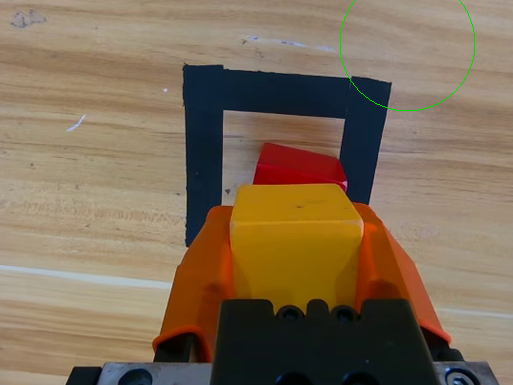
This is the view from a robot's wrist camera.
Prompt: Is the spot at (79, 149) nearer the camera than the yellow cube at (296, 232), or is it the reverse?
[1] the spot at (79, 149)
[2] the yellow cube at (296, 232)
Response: [2]

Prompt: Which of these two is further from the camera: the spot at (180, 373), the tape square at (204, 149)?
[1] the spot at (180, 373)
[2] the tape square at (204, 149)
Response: [2]

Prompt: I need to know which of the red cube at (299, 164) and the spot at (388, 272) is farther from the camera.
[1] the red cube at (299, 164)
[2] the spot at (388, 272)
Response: [1]

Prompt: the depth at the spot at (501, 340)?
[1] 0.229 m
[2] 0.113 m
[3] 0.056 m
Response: [1]

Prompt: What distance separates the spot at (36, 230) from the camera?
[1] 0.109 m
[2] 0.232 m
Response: [2]

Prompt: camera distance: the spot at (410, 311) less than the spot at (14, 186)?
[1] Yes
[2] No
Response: [1]

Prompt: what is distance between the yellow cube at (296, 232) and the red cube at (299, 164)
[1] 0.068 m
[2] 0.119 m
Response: [1]

